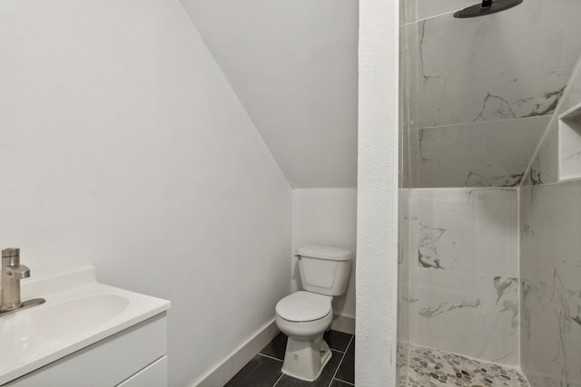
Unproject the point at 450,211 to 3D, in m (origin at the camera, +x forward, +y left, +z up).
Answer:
(1.86, -1.04, -0.12)

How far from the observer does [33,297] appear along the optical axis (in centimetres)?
89

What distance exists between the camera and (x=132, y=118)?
1216 mm

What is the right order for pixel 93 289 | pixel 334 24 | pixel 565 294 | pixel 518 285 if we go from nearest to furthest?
1. pixel 93 289
2. pixel 565 294
3. pixel 334 24
4. pixel 518 285

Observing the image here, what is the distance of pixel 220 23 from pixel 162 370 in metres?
1.59

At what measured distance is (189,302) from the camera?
1472mm

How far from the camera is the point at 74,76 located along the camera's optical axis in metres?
1.03

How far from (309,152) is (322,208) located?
0.53 meters

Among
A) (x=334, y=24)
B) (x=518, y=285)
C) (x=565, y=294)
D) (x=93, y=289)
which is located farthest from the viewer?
(x=518, y=285)

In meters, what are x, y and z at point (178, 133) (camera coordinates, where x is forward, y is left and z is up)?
(1.42, 0.56, 0.30)

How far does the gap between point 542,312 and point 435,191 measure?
0.82 metres

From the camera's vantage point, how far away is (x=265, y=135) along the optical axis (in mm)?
2062

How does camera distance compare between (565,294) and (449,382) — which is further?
(449,382)

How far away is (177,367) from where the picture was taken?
1388 mm

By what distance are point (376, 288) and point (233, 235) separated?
1.10m

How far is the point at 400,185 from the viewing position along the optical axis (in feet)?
3.27

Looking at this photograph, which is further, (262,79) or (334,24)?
(262,79)

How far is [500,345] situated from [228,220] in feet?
6.00

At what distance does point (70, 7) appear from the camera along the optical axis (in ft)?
3.35

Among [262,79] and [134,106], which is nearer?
[134,106]

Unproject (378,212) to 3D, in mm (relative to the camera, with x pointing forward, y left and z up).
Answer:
(888, -272, -59)

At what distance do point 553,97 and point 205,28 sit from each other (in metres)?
1.72

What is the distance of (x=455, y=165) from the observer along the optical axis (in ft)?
5.60
